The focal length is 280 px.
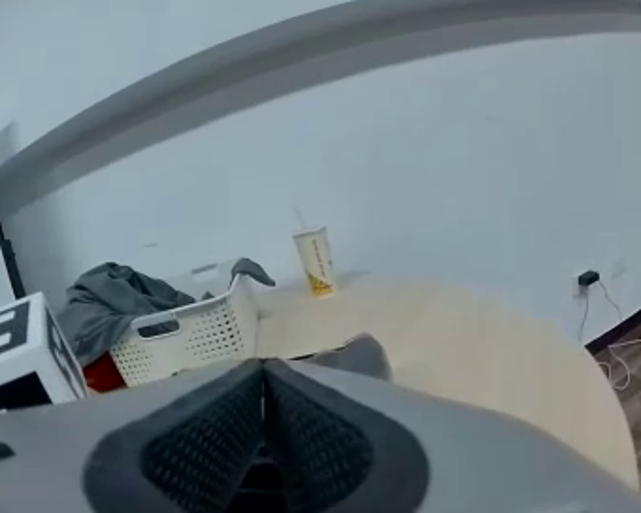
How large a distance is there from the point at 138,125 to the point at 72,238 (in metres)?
0.538

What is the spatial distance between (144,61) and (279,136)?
0.482m

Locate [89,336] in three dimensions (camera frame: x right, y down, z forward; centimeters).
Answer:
(-33.3, 13.0, 33.3)

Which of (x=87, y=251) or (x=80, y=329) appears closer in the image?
(x=80, y=329)

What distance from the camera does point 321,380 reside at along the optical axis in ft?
0.312

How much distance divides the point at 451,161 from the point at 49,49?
4.788 feet

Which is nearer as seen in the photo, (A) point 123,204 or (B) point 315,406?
(B) point 315,406

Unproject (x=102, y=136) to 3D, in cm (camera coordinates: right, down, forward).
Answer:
(-77.8, -42.7, 78.1)

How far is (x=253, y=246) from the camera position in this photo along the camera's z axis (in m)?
0.883

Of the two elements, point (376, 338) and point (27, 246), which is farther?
point (27, 246)

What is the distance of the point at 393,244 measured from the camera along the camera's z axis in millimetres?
889

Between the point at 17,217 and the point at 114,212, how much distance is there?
0.596 meters

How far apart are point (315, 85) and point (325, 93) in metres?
0.038

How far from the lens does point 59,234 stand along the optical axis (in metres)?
0.854

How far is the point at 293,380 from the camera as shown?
9.5 centimetres

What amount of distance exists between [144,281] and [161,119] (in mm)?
622

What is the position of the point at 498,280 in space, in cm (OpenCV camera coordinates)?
(60.4, 8.8, 92.8)

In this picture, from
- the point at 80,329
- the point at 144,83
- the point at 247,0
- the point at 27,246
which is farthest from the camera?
the point at 27,246

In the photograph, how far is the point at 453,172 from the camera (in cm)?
84.8

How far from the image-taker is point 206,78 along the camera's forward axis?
2.462ft

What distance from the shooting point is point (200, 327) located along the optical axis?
0.386 m

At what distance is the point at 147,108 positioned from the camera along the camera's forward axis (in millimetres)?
766

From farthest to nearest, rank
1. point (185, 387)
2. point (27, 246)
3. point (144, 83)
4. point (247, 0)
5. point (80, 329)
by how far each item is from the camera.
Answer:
point (27, 246), point (144, 83), point (247, 0), point (80, 329), point (185, 387)
